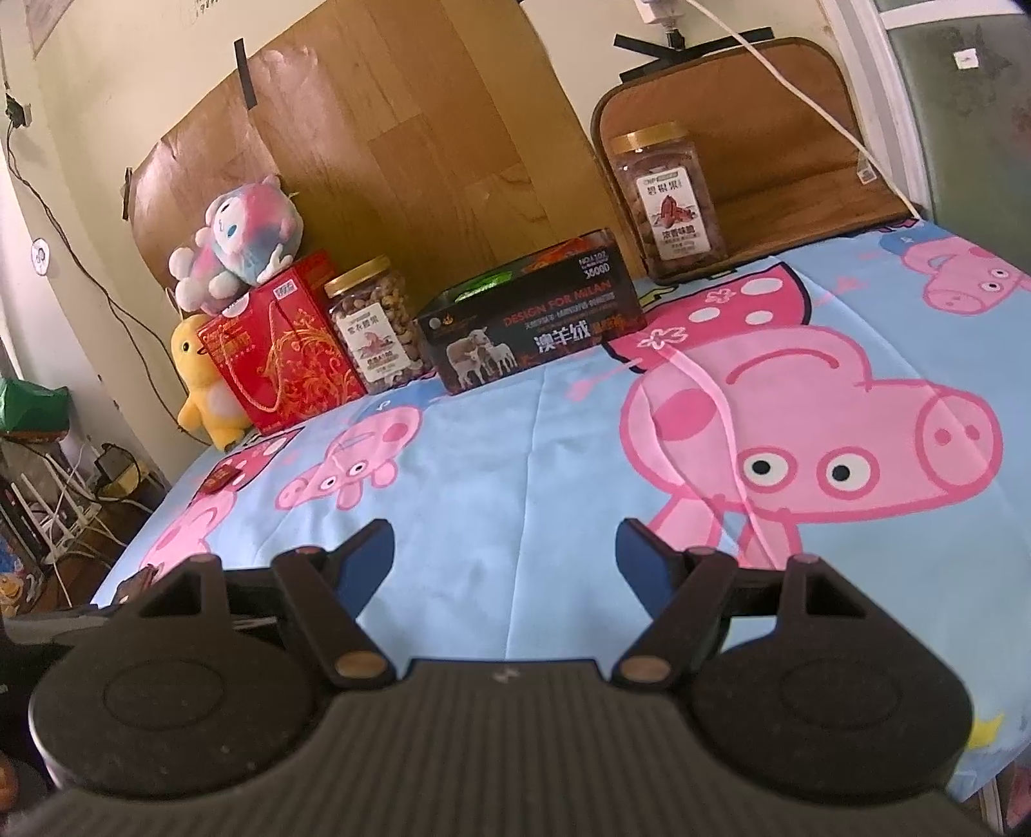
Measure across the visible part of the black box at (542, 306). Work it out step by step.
Real size ≈ 19.4 cm
Edge pixels: (427, 347), (628, 276)
Apparent size = √((628 − 427)² + (347 − 276)²) = 213 px
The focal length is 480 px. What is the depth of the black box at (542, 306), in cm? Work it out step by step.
Depth = focal length × real size / apparent size = 480 × 19.4 / 213 = 43.7 cm
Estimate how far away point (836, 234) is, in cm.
39.5
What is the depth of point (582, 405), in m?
0.340
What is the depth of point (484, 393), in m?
0.432
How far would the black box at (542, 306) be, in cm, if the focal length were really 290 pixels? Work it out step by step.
Depth = focal length × real size / apparent size = 290 × 19.4 / 213 = 26.4 cm
